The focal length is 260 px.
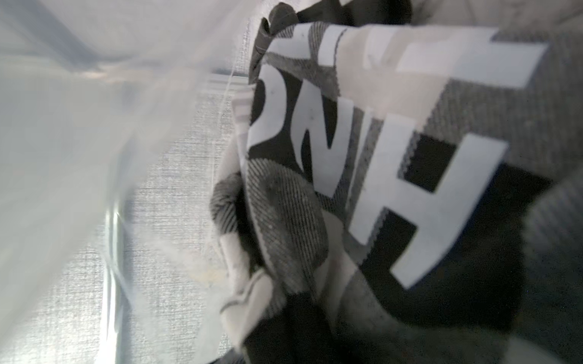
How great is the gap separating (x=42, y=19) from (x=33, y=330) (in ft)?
2.187

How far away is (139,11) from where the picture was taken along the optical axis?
19.42 inches

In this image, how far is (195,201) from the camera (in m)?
0.718

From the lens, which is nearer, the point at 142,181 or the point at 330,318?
the point at 330,318

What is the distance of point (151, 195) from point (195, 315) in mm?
330

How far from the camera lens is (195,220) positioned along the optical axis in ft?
2.350

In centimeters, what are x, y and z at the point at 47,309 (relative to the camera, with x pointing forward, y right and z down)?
(64.4, -60.2, 29.4)

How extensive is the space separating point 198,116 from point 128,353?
24.18 inches

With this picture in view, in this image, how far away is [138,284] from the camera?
0.685 m

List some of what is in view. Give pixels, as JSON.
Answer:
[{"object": "shirt", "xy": [393, 178]}]

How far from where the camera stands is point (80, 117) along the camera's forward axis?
2.174 ft

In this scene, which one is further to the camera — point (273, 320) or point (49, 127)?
point (49, 127)

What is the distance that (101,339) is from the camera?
666 mm

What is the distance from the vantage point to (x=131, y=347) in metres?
0.680

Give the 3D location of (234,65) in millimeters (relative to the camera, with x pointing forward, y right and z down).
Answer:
(685, -153, -293)

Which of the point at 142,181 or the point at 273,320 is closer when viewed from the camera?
the point at 273,320

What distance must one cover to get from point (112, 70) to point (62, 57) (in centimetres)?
10.2

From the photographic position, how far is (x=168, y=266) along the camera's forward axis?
2.298 feet
